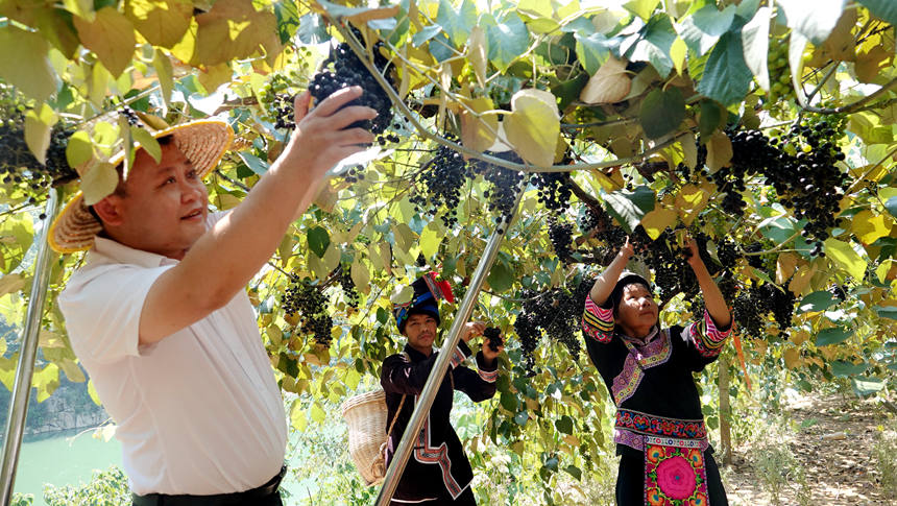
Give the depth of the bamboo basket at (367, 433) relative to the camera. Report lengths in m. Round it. 3.63m
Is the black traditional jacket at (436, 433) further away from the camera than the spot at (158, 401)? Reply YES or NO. YES
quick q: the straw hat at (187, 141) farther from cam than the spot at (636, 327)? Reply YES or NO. NO
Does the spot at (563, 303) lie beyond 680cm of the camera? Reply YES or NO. NO
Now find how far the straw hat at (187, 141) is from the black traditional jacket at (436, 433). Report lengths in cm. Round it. 181cm
